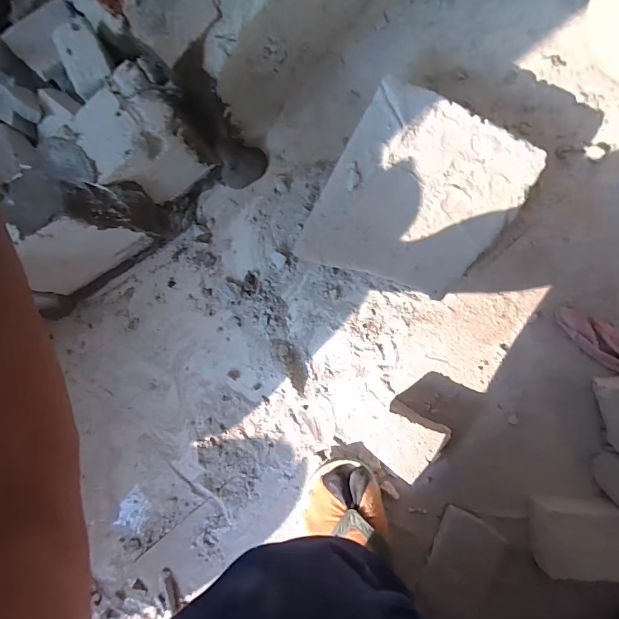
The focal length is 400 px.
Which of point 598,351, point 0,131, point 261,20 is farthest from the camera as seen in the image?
point 0,131

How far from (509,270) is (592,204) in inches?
4.71

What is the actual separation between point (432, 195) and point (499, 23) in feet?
0.841

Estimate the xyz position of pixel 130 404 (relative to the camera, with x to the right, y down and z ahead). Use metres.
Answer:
(-0.254, 0.135, 0.565)

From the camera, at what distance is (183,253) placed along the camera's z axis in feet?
1.828

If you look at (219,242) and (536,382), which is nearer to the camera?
(536,382)

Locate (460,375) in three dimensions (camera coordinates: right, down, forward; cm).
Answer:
(18.7, 8.2, 49.2)

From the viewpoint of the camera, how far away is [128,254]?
0.535 meters

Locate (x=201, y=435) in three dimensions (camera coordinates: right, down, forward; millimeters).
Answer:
(-151, 175, 555)

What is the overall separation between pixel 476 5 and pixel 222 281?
47.2 cm

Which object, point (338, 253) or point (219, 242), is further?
point (219, 242)

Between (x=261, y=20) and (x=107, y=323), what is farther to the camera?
(x=107, y=323)

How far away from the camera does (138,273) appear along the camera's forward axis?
0.567 m

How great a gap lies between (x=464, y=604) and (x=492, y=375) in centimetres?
26.0

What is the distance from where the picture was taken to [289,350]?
0.530m

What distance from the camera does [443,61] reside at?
1.637 ft

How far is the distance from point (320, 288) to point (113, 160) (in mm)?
276

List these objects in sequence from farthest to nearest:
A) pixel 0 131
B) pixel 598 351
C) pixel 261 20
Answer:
1. pixel 0 131
2. pixel 598 351
3. pixel 261 20

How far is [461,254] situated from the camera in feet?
1.391

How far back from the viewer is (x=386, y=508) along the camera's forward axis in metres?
0.508

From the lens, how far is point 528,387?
0.478m

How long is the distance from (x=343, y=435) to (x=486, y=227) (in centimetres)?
30.4

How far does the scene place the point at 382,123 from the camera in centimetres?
43.6
